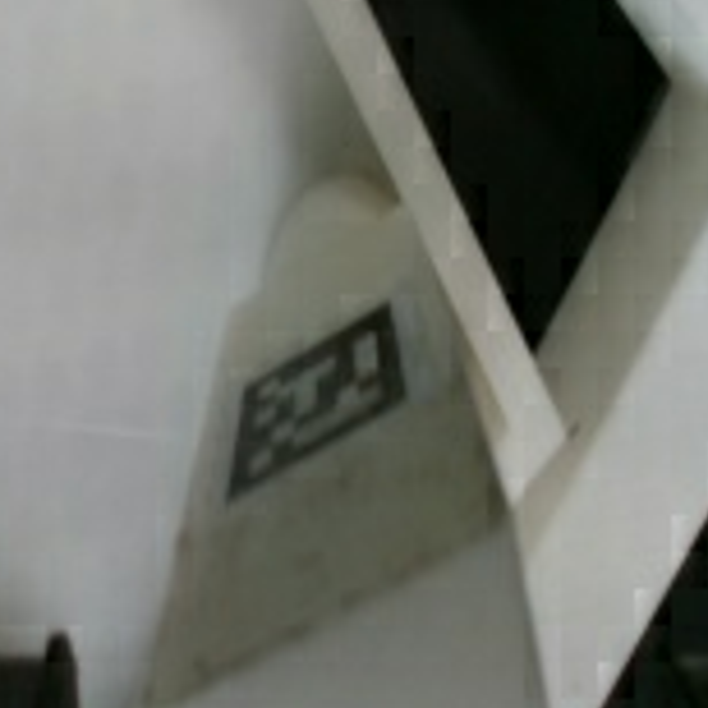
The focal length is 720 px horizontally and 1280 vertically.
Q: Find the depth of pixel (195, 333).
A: The camera is 14.0 centimetres from pixel (195, 333).
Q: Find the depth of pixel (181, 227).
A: The camera is 13.7 centimetres from pixel (181, 227).
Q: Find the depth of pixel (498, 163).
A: The camera is 13.5 centimetres from pixel (498, 163).
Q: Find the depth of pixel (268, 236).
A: The camera is 13.7 centimetres from pixel (268, 236).
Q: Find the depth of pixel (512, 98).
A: The camera is 13.3 centimetres from pixel (512, 98).
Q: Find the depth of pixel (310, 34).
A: The camera is 13.1 centimetres from pixel (310, 34).
